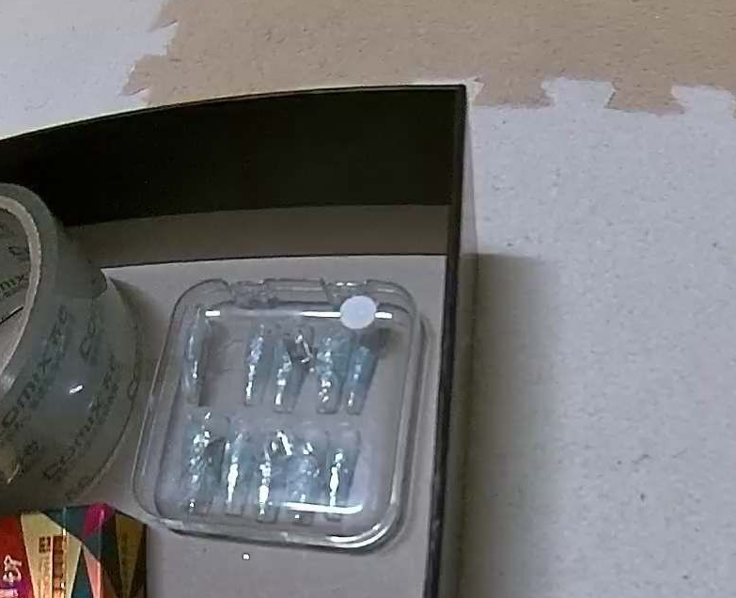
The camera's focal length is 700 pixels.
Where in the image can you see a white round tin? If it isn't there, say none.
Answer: none
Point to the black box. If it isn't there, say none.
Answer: (274, 146)
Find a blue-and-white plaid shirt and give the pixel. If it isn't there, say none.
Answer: none
